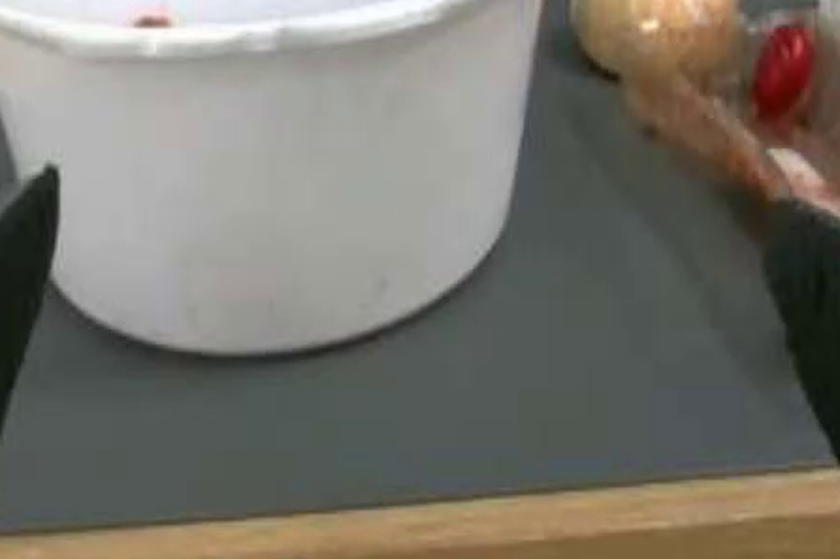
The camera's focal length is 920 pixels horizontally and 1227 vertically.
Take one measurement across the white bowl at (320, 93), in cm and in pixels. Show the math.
Physical span ≈ 17.3 cm
Opposite edges: (5, 125), (528, 73)
Apparent span = √((528 - 5)² + (125 - 73)²) = 526 px
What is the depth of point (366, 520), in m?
0.252
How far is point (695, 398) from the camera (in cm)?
27.4
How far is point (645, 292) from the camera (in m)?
0.316
